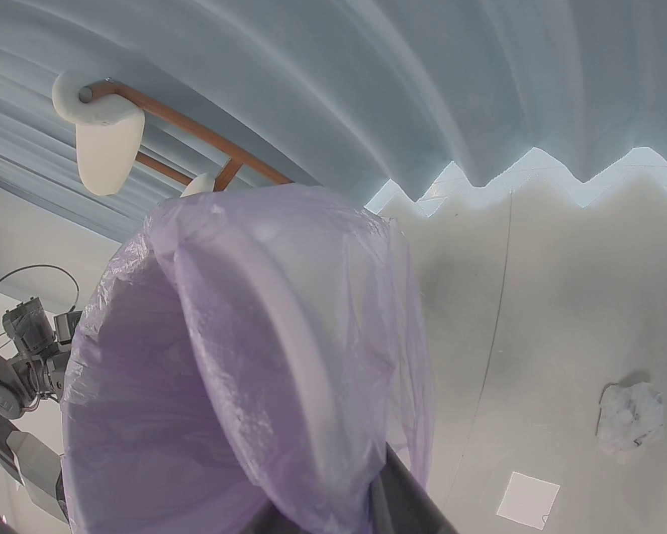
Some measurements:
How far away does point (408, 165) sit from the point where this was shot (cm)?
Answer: 54.3 centimeters
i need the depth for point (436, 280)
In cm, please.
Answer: 51.5 centimeters
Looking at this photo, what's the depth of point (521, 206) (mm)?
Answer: 449 millimeters
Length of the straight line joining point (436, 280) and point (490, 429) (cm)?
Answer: 30.3 centimeters
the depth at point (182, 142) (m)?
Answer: 0.656 meters
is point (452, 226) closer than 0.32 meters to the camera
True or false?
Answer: false
